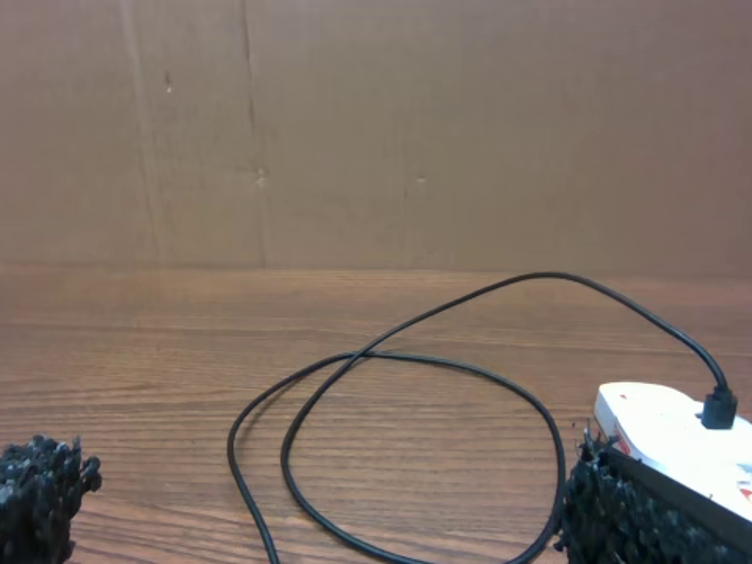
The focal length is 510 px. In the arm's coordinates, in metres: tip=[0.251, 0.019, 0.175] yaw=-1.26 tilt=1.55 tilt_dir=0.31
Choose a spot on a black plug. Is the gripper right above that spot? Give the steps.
Black plug: pixel (721, 400)
Spot straight below the gripper: below the picture
Offset right in the picture ≈ 0.208 m
Offset up in the picture ≈ 0.151 m
Picture right, in the arm's axes = (cos(yaw), sin(yaw)) = (cos(-1.26), sin(-1.26)) = (0.306, -0.952)
Picture up, in the arm's axes = (-sin(yaw), cos(yaw)) = (0.952, 0.306)
Move = offset right × picture right + offset up × picture up = 0.208 × (0.306, -0.952) + 0.151 × (0.952, 0.306) = (0.207, -0.152) m
New position = tip + move = (0.251, 0.019) + (0.207, -0.152) = (0.458, -0.133) m
Distance to move = √(0.207² + (-0.152)²) = 0.257 m
Lined up (within 0.02 m)? 0.257 ≥ 0.02, so no
